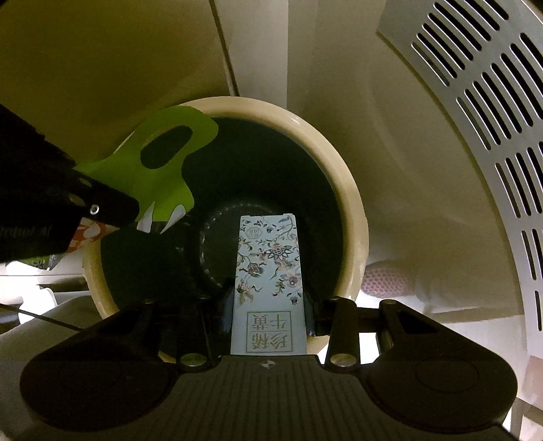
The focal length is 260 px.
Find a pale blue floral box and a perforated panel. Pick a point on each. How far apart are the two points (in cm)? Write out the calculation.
Pale blue floral box: pixel (268, 268), depth ≈ 12.7 cm
Perforated panel: pixel (475, 119), depth ≈ 8.6 cm
Gap across the image ≈ 12.6 cm
Depth gap = 12.7 - 8.6 = 4.1 cm
Straight-line distance = sqrt(gap across the image^2 + depth gap^2) = sqrt(12.6^2 + 4.1^2) = 13.3 cm
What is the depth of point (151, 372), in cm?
4.7
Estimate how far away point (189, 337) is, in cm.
7.1
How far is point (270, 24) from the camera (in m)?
0.17
